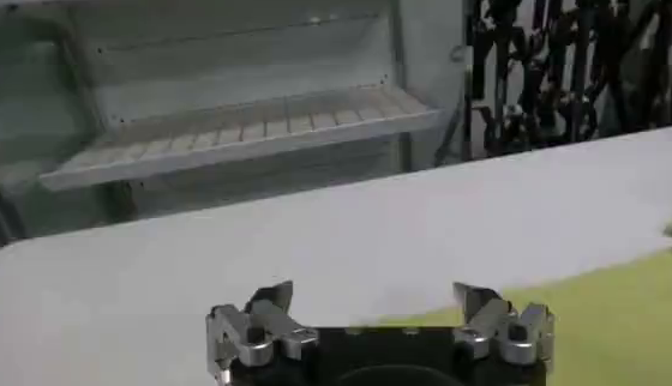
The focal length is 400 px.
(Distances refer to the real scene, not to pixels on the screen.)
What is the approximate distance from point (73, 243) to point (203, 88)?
2.742ft

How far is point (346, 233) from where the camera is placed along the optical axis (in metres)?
0.386

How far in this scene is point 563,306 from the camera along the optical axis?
26.4cm

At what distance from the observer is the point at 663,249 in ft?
0.998

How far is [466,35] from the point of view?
778mm

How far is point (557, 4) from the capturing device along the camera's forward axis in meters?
1.014

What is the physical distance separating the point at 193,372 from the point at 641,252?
0.346 m

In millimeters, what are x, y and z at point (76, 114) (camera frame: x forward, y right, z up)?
(1093, -704, 213)

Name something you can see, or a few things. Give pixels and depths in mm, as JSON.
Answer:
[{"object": "shirt", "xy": [637, 330], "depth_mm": 238}]

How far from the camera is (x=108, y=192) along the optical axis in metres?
1.205

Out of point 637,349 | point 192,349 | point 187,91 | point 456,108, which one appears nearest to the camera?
point 637,349

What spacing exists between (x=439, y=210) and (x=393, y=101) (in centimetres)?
70.8

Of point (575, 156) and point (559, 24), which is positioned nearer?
point (575, 156)

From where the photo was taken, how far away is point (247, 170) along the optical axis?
1267 millimetres

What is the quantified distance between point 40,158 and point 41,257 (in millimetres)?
607

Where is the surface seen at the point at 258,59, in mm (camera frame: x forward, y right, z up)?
(1170, -226, 392)

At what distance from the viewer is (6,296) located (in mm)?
364

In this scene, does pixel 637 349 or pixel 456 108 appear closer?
pixel 637 349
